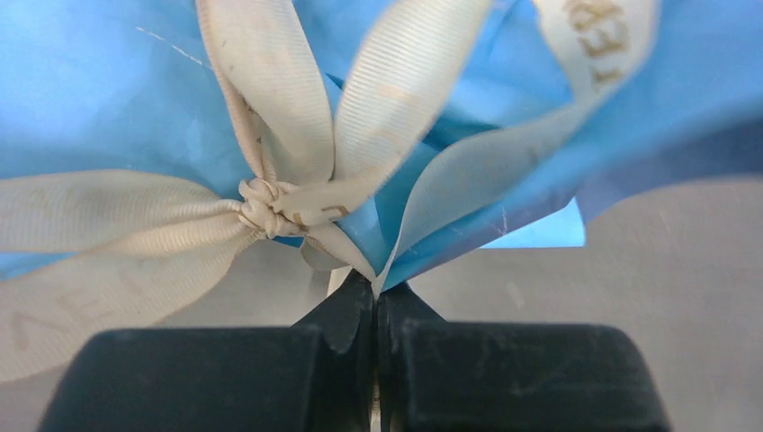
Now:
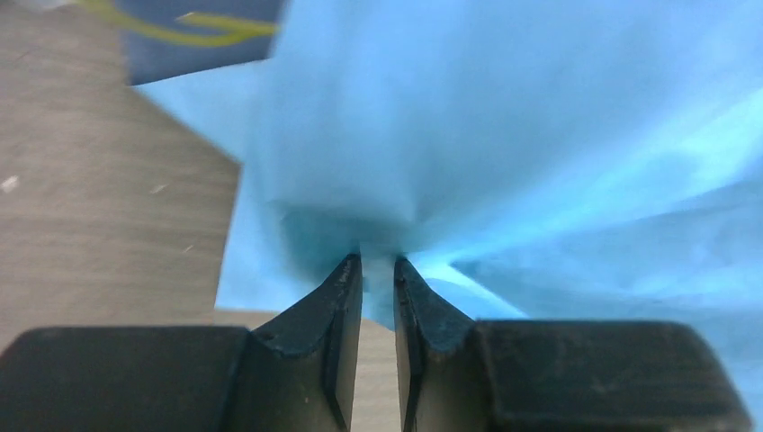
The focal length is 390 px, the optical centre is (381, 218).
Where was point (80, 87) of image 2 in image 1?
out of view
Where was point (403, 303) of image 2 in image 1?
on the gripper
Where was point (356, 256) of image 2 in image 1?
moved
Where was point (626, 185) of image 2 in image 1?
out of view
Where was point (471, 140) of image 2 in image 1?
out of view
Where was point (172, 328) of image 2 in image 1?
on the gripper
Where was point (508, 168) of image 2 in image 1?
out of view
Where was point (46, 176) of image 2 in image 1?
out of view
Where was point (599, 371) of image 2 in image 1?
on the gripper
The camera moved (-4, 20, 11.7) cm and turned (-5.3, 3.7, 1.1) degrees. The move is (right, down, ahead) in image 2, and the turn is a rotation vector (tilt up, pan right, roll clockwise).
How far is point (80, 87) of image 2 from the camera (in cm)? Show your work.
Match in image 1: out of view, so can't triangulate
Depth ≈ 10.5 cm
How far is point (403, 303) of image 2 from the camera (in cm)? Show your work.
Match in image 1: it moves with the camera, so can't triangulate
Depth ≈ 9.6 cm
